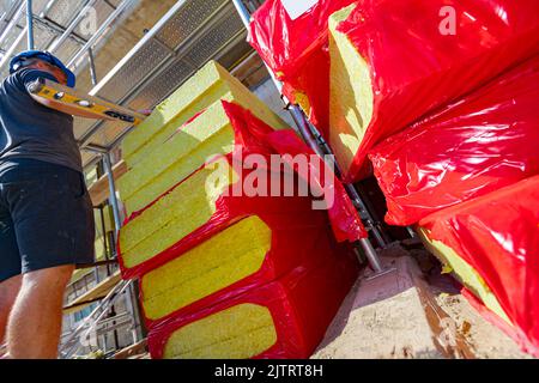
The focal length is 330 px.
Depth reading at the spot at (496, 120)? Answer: 1033 millimetres
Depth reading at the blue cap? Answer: 1595 millimetres
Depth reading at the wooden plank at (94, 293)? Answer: 2768 millimetres
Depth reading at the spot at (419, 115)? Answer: 1174 millimetres
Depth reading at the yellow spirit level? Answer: 1538 millimetres
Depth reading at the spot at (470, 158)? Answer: 1039 millimetres
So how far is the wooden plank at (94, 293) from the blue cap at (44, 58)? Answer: 1928 millimetres
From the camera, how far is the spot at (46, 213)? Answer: 1182 millimetres
